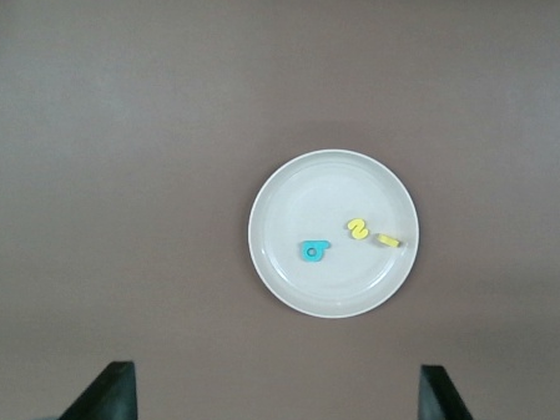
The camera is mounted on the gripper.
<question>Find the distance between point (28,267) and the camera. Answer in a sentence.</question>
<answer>In camera coordinates, point (28,267) has a depth of 62 centimetres.</answer>
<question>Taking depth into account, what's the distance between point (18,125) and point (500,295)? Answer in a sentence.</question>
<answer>Measured point to point, point (18,125) and point (500,295) are 62 centimetres apart.</answer>
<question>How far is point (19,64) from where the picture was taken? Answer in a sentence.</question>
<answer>The depth of point (19,64) is 60 centimetres.</answer>
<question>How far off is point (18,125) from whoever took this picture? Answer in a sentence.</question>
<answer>Looking through the camera, point (18,125) is about 61 centimetres away.</answer>
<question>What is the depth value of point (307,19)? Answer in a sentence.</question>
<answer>The camera is separated from point (307,19) by 56 centimetres.</answer>
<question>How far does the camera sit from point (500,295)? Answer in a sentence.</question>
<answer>In camera coordinates, point (500,295) has a depth of 57 centimetres.</answer>
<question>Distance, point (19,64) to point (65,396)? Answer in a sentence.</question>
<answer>Measured point to point, point (19,64) and point (65,396) are 42 centimetres apart.</answer>
